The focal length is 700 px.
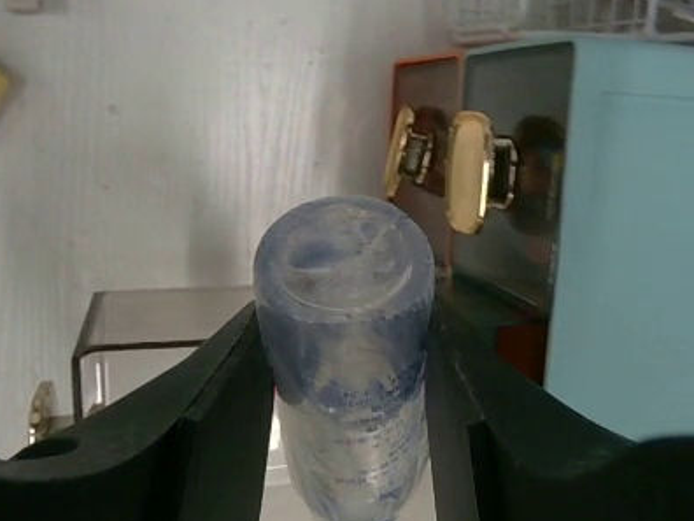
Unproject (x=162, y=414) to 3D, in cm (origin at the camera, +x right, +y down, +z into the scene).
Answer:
(-2.3, 1.9, 8.9)

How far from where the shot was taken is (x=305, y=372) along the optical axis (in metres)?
0.135

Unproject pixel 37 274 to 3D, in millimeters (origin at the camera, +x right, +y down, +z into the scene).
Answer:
(-130, 6, 295)

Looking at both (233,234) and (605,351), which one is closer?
(605,351)

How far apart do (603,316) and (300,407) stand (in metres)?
0.106

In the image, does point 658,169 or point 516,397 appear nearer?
point 516,397

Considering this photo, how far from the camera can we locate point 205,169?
0.306m

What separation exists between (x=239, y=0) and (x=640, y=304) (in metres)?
0.204

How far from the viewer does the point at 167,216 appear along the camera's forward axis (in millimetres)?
306

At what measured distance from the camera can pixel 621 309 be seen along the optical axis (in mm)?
207

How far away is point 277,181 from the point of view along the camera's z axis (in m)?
0.317

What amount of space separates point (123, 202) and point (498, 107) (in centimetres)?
16.5

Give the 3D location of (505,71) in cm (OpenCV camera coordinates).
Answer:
(5.1, -6.1, 21.9)

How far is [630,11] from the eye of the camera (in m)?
0.288

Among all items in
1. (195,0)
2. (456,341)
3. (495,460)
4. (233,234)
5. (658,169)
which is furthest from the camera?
(233,234)

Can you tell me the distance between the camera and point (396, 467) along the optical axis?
0.523 feet

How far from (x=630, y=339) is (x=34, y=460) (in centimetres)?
18.3

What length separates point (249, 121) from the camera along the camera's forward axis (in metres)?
0.307

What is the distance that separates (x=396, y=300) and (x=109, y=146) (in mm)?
209

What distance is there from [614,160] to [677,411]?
0.290 feet

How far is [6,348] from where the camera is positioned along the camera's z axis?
0.298m

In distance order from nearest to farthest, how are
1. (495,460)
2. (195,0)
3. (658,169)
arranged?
(495,460) → (658,169) → (195,0)

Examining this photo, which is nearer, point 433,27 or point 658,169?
point 658,169
